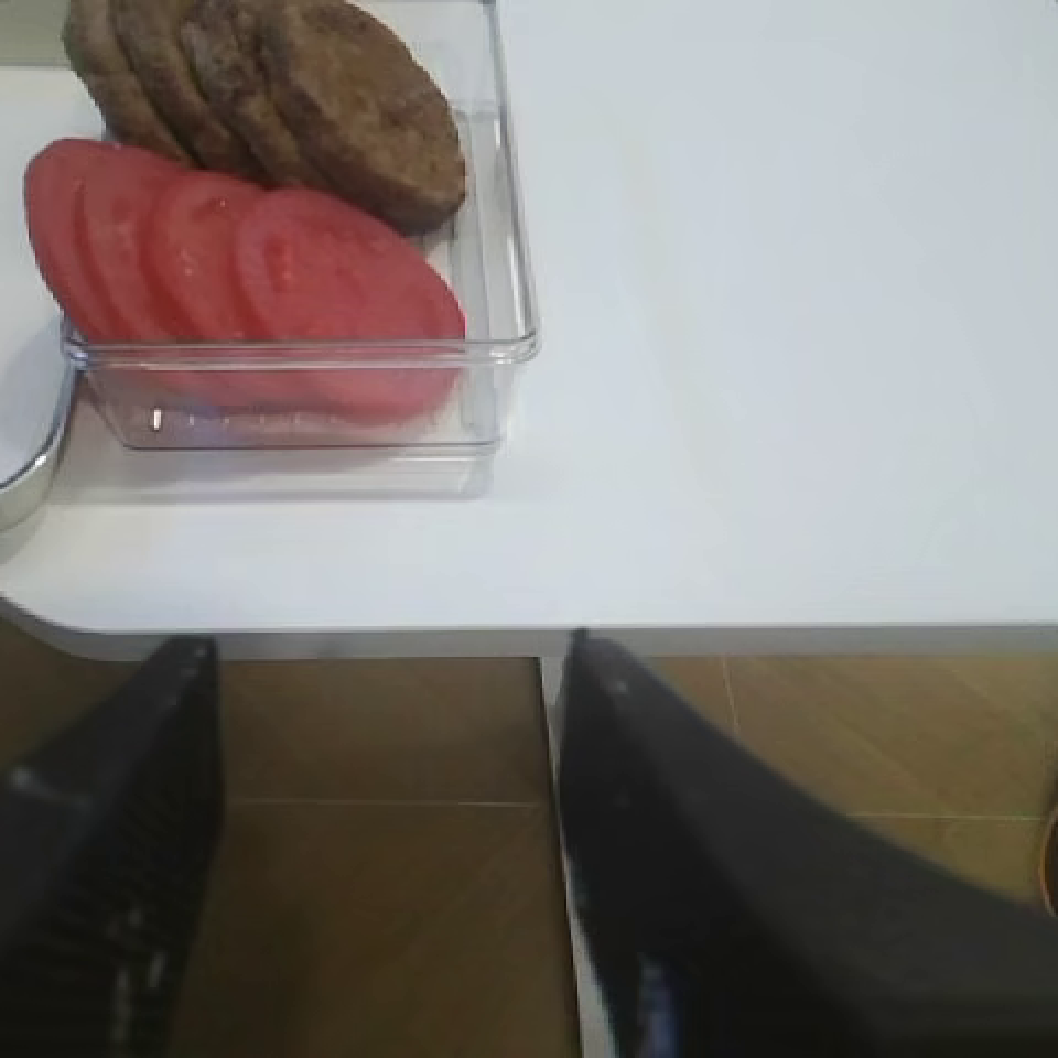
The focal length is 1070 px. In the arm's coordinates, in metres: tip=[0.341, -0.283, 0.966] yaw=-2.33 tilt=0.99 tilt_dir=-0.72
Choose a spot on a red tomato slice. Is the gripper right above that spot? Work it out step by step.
Red tomato slice: at (327, 270)
Going straight down, the gripper lands at: (423, 988)
Offset right in the picture ≈ -0.027 m
Offset up in the picture ≈ 0.202 m
Picture right, in the arm's axes = (cos(yaw), sin(yaw)) = (cos(-2.33), sin(-2.33)) = (-0.688, -0.725)
Picture up, in the arm's axes = (-sin(yaw), cos(yaw)) = (0.725, -0.688)
Move = offset right × picture right + offset up × picture up = -0.027 × (-0.688, -0.725) + 0.202 × (0.725, -0.688) = (0.165, -0.119) m
Target = tip + move = (0.341, -0.283) + (0.165, -0.119) = (0.506, -0.402) m
Distance to move = √(0.165² + (-0.119)²) = 0.203 m
Lined up (within 0.02 m)? 0.203 ≥ 0.02, so no
